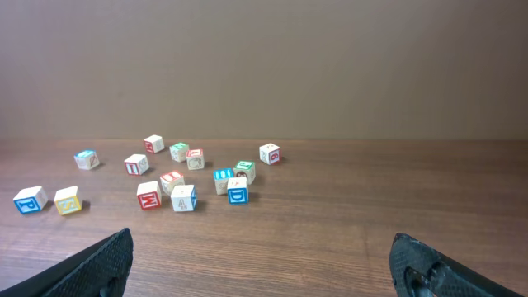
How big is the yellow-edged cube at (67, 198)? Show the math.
True size ≈ 4.1 cm
Edges: (64, 188), (71, 212)
Size in the image = √((71 - 64)² + (212 - 188)²) = 25 px
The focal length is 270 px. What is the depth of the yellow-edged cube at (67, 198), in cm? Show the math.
Distance = focal length · true size / size in the image = 270 · 4.1 / 25 = 44.3 cm
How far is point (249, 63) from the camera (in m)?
0.57
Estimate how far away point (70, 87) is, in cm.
66.2
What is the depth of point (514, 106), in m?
0.53
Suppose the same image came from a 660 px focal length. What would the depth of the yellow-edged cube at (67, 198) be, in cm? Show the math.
Distance = focal length · true size / size in the image = 660 · 4.1 / 25 = 108.2 cm
